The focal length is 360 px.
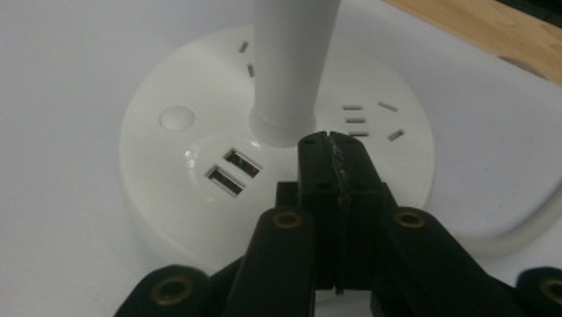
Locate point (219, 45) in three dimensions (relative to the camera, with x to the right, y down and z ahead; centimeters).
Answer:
(-2.6, -4.8, 15.1)

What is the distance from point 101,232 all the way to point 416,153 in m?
0.12

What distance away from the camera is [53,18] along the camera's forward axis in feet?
0.65

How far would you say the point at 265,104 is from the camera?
11.6 centimetres

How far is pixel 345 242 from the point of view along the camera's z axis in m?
0.08

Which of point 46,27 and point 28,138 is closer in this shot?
point 28,138

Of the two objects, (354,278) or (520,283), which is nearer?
(520,283)

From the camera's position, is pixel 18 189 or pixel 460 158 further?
pixel 460 158

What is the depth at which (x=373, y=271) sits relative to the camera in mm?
77

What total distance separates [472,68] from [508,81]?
0.83 inches

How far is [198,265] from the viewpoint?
105mm

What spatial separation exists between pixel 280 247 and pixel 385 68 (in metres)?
0.11

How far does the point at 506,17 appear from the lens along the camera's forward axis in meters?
0.27

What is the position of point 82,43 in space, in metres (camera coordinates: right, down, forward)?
(-0.104, -0.061, 0.188)

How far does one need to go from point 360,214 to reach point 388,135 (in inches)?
2.54

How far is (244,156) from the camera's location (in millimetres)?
123

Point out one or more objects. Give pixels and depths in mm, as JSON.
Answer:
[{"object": "small round button", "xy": [176, 120], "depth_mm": 129}]

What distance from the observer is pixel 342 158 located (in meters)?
0.09
